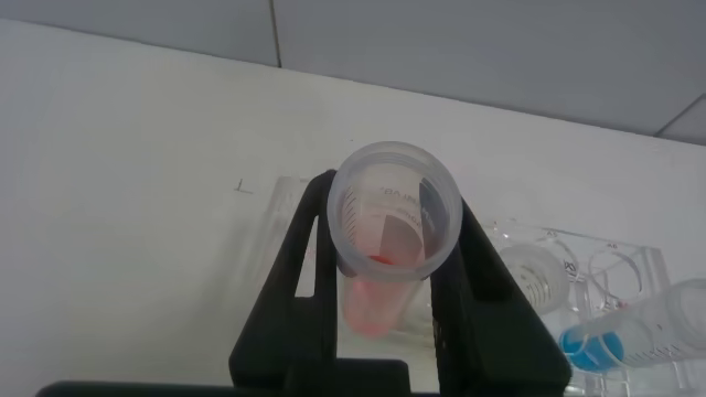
Tell me how far it is between the spot at (x=439, y=109) and the spot at (x=611, y=206). Report lengths in cm. Reply in plain English.
=> I get 17.9cm.
Depth order question: does the spot at (x=521, y=28) come after the spot at (x=135, y=75) going away from the camera? Yes or no?
=> no
Which is nearer to the camera, would you say: the spot at (x=85, y=178) or the spot at (x=439, y=109)? Reply in plain English.
=> Closer: the spot at (x=85, y=178)
What depth does the camera see the spot at (x=232, y=120) at, in cm? Reply in plain English.
=> 33.9cm or so.
Checking: how far is the spot at (x=611, y=206) from my camera right now, in cm? Reply in plain English.
=> That's 31.5cm.
Can you tell how far the spot at (x=475, y=73) is from the camera, in cm? Reply in plain English.
=> Maybe 34.5cm.
